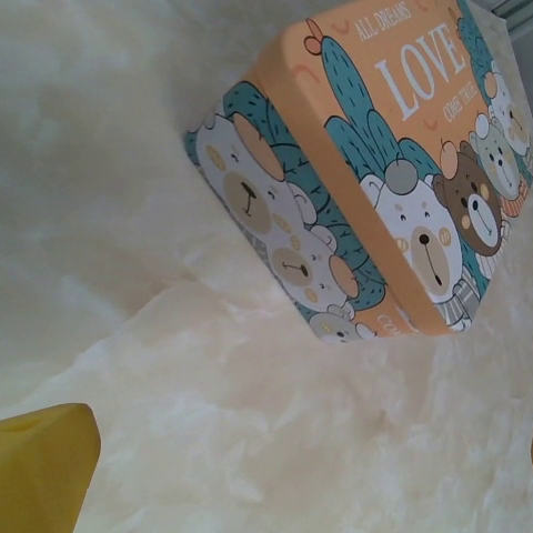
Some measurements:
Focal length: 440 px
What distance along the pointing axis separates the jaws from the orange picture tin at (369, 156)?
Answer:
0.086 metres in the pointing direction.
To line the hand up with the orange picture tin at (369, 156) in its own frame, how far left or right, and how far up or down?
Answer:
Shift 0.019 metres right and 0.041 metres up.
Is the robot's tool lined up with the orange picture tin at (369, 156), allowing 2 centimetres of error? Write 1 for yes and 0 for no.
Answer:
0
